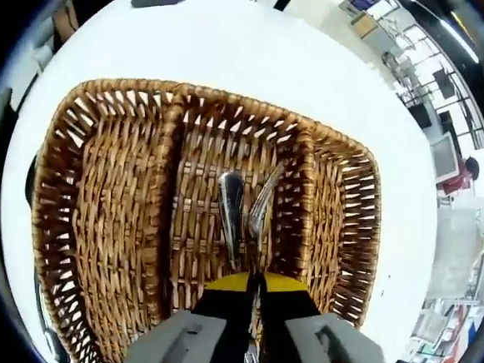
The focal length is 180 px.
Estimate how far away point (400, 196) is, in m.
0.246
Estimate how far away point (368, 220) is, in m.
0.134
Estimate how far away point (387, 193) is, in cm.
22.4
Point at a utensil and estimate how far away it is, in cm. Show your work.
Location: (230, 182)
Edges: (230, 172), (230, 266)
Span in pixels = 266 - 172 = 94 px
Actual span ~ 6.6 cm
Distance from the camera = focal length * actual span / span in pixels = 180 * 6.6 / 94 = 12.6 cm
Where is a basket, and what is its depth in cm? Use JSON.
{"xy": [128, 237], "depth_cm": 9.7}
